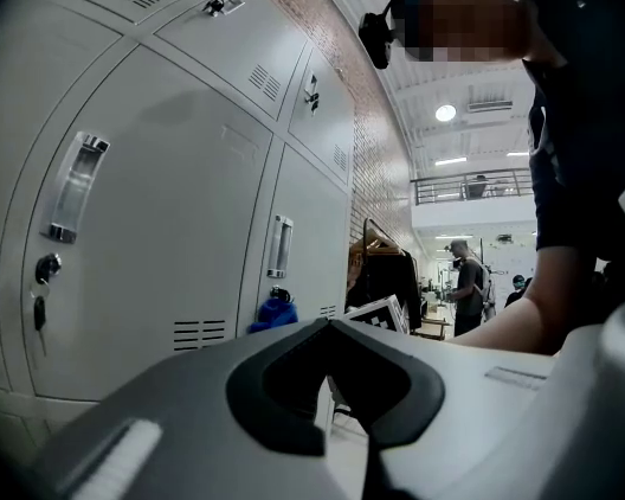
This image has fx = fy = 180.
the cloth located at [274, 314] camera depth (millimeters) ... 266
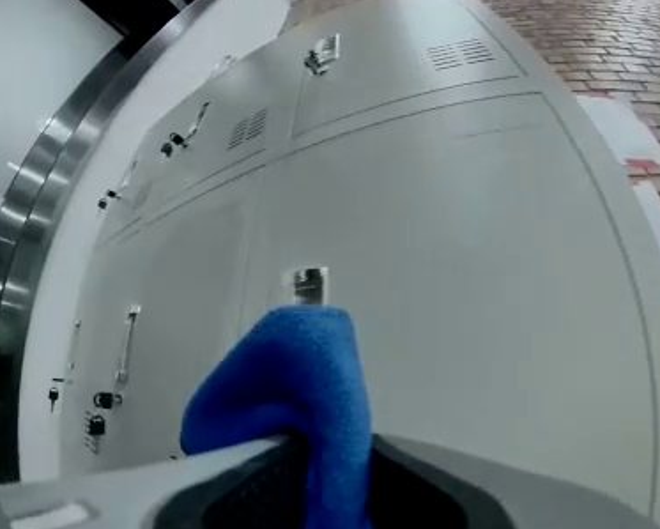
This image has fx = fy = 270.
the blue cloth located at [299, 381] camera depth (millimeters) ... 92
